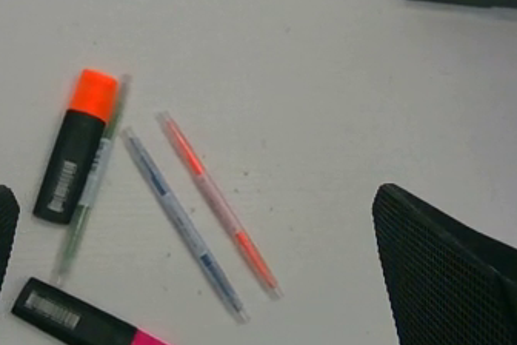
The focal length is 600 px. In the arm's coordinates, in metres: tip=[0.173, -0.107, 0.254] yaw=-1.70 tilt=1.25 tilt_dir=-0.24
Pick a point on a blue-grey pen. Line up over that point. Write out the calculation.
Blue-grey pen: pixel (188, 227)
Spot straight below the gripper: (76, 318)
Error right in the picture ≈ 0.070 m
Error up in the picture ≈ 0.061 m
Picture right, in the arm's axes = (cos(yaw), sin(yaw)) = (cos(-1.70), sin(-1.70)) = (-0.129, -0.992)
Picture up, in the arm's axes = (-sin(yaw), cos(yaw)) = (0.992, -0.129)
Move = error right × picture right + error up × picture up = 0.070 × (-0.129, -0.992) + 0.061 × (0.992, -0.129) = (0.051, -0.077) m
Target = tip + move = (0.173, -0.107) + (0.051, -0.077) = (0.224, -0.184) m
Distance to move = √(0.051² + (-0.077)²) = 0.092 m
Already lined up (within 0.02 m)? 0.092 ≥ 0.02, so no
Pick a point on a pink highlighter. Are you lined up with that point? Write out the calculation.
Pink highlighter: pixel (96, 333)
Spot straight below the gripper: (76, 318)
Error right in the picture ≈ 0.012 m
Error up in the picture ≈ -0.008 m
Picture right, in the arm's axes = (cos(yaw), sin(yaw)) = (cos(-1.70), sin(-1.70)) = (-0.129, -0.992)
Picture up, in the arm's axes = (-sin(yaw), cos(yaw)) = (0.992, -0.129)
Move = error right × picture right + error up × picture up = 0.012 × (-0.129, -0.992) + (-0.008) × (0.992, -0.129) = (-0.009, -0.011) m
Target = tip + move = (0.173, -0.107) + (-0.009, -0.011) = (0.164, -0.118) m
Distance to move = √((-0.009)² + (-0.011)²) = 0.014 m
Lined up (within 0.02 m)? 0.014 < 0.02, so yes
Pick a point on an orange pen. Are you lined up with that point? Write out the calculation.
Orange pen: pixel (219, 202)
Spot straight below the gripper: (76, 318)
Error right in the picture ≈ 0.091 m
Error up in the picture ≈ 0.080 m
Picture right, in the arm's axes = (cos(yaw), sin(yaw)) = (cos(-1.70), sin(-1.70)) = (-0.129, -0.992)
Picture up, in the arm's axes = (-sin(yaw), cos(yaw)) = (0.992, -0.129)
Move = error right × picture right + error up × picture up = 0.091 × (-0.129, -0.992) + 0.080 × (0.992, -0.129) = (0.068, -0.101) m
Target = tip + move = (0.173, -0.107) + (0.068, -0.101) = (0.241, -0.208) m
Distance to move = √(0.068² + (-0.101)²) = 0.122 m
Lined up (within 0.02 m)? 0.122 ≥ 0.02, so no
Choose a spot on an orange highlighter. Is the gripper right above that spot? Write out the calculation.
Orange highlighter: pixel (76, 144)
Spot straight below the gripper: (76, 318)
Error right in the picture ≈ -0.010 m
Error up in the picture ≈ 0.107 m
Picture right, in the arm's axes = (cos(yaw), sin(yaw)) = (cos(-1.70), sin(-1.70)) = (-0.129, -0.992)
Picture up, in the arm's axes = (-sin(yaw), cos(yaw)) = (0.992, -0.129)
Move = error right × picture right + error up × picture up = -0.010 × (-0.129, -0.992) + 0.107 × (0.992, -0.129) = (0.107, -0.004) m
Target = tip + move = (0.173, -0.107) + (0.107, -0.004) = (0.280, -0.111) m
Distance to move = √(0.107² + (-0.004)²) = 0.107 m
Lined up (within 0.02 m)? 0.107 ≥ 0.02, so no
